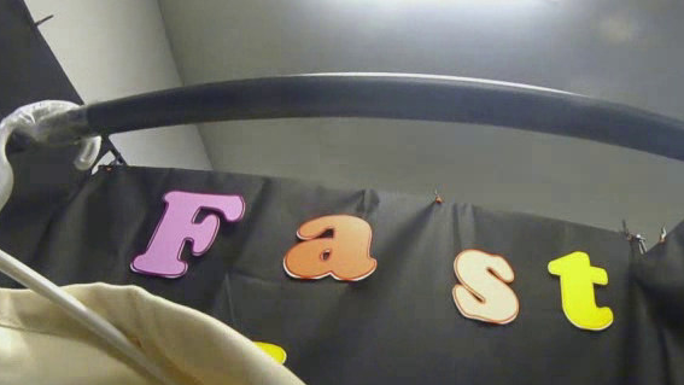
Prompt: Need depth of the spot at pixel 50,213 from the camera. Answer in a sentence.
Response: The camera sees the spot at pixel 50,213 at a depth of 912 mm.

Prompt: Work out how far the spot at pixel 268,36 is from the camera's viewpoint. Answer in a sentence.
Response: From the look of it, the spot at pixel 268,36 is 1742 mm from the camera.

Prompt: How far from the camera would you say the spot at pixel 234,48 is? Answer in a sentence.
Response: The distance from the camera to the spot at pixel 234,48 is 1824 mm.

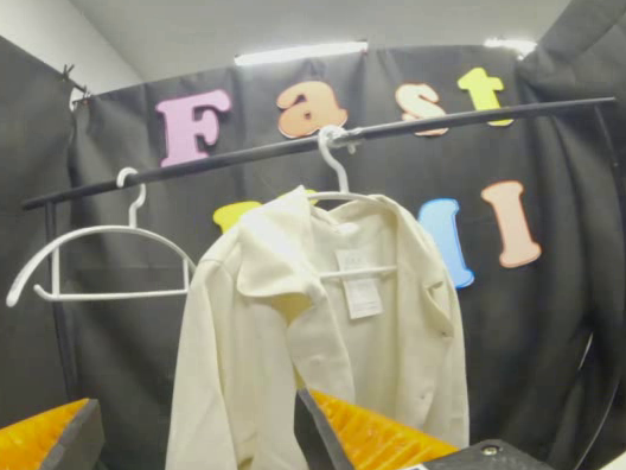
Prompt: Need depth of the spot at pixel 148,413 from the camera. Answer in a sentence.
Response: The camera sees the spot at pixel 148,413 at a depth of 909 mm.

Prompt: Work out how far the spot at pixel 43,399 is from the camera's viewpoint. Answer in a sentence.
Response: From the look of it, the spot at pixel 43,399 is 787 mm from the camera.

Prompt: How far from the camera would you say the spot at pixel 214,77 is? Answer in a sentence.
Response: The distance from the camera to the spot at pixel 214,77 is 1311 mm.

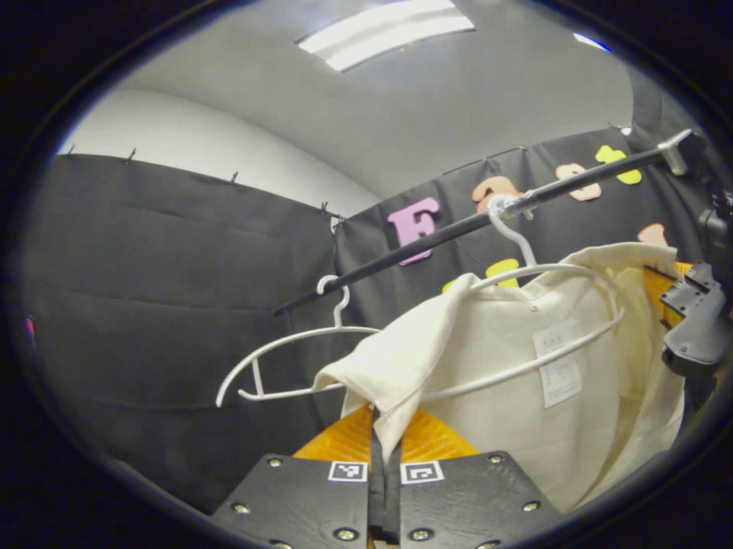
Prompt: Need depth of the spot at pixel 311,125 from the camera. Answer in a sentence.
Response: The camera sees the spot at pixel 311,125 at a depth of 1587 mm.

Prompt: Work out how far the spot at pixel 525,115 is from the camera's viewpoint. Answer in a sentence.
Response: From the look of it, the spot at pixel 525,115 is 1325 mm from the camera.

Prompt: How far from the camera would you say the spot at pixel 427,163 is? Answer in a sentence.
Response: The distance from the camera to the spot at pixel 427,163 is 2061 mm.

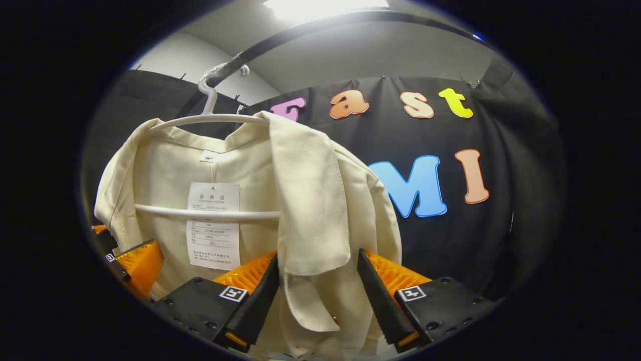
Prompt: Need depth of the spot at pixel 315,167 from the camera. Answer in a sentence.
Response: The camera sees the spot at pixel 315,167 at a depth of 106 mm.

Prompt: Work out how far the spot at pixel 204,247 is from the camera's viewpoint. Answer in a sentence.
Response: From the look of it, the spot at pixel 204,247 is 99 mm from the camera.

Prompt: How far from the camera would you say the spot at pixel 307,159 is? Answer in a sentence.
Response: The distance from the camera to the spot at pixel 307,159 is 106 mm.

